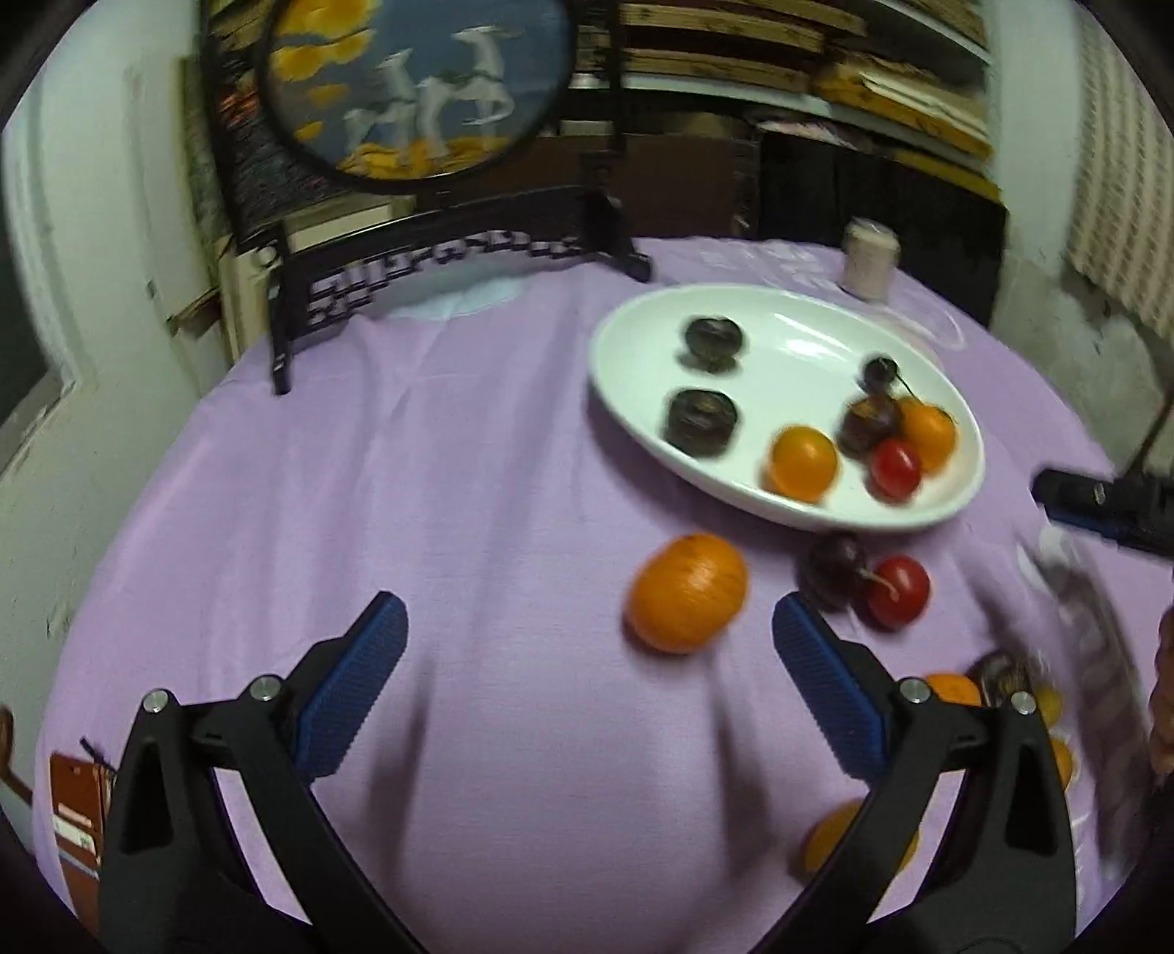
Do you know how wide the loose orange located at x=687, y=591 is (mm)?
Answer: roughly 46 mm
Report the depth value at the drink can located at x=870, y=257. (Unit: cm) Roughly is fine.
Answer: 39 cm from the camera.
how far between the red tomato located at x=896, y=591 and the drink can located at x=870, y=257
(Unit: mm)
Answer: That's roughly 426 mm.
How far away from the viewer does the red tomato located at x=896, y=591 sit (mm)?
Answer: It's roughly 144 mm from the lens.
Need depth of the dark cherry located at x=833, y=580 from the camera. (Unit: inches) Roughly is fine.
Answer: 6 in.
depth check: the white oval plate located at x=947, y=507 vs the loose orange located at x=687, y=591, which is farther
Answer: I'd go with the white oval plate.
